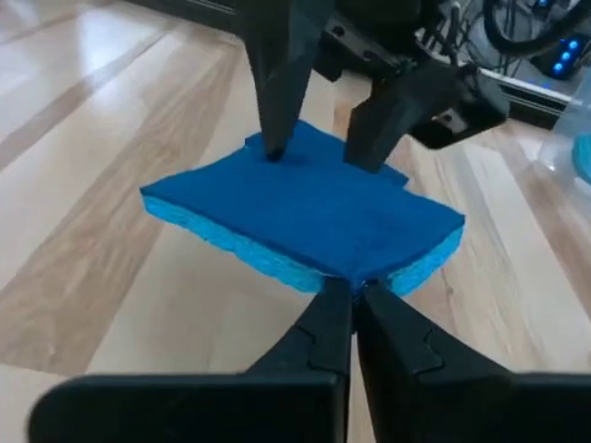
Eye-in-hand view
Question: Quick one: depth of the surface at 564,161? Answer in m.
Answer: approx. 0.410 m

Question: which one closer to camera, the surface at 377,297 or the surface at 340,105?
Answer: the surface at 377,297

Question: Please determine whether the surface at 552,412 is closer to the camera than the surface at 376,118. Return a boolean.
Answer: true

Question: Find the depth of the surface at 485,367. Answer in m.
Answer: approx. 0.059 m

